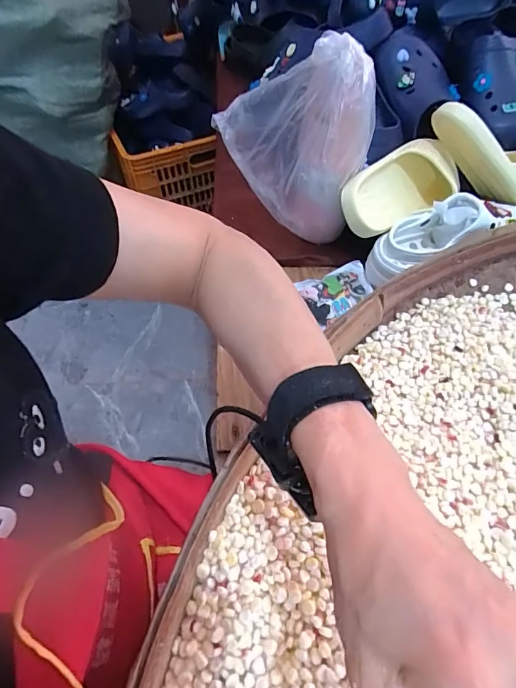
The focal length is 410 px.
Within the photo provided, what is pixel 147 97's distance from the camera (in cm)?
125.7

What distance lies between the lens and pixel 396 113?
23.53 inches

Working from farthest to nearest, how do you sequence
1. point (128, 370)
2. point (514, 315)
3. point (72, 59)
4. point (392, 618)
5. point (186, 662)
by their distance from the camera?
point (128, 370), point (72, 59), point (514, 315), point (186, 662), point (392, 618)

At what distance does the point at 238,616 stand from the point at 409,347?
305 millimetres

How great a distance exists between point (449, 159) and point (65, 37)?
35.61 inches

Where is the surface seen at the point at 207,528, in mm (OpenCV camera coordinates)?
(-40, 149, 346)

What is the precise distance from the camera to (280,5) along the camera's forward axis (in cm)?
87.9

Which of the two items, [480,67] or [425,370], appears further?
[480,67]

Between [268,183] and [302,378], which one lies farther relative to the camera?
[268,183]

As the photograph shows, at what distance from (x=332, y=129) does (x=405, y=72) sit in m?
0.26

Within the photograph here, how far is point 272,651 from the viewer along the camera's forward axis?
0.32 metres

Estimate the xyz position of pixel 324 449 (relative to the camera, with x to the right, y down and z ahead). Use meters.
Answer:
(0.031, 0.048, 0.193)

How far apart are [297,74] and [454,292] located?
320 mm

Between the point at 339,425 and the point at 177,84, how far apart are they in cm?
144.6

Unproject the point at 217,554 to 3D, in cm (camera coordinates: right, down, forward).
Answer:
(-3.2, 17.0, 34.6)

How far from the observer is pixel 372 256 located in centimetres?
55.2

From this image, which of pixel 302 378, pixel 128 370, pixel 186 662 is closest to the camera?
pixel 302 378

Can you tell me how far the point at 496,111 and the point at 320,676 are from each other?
71.9 centimetres

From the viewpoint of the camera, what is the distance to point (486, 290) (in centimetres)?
50.9

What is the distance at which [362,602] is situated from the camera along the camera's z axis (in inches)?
6.19

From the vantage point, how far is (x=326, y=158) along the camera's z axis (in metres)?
0.49

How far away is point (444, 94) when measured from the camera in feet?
1.90

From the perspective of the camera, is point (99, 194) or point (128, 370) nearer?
point (99, 194)
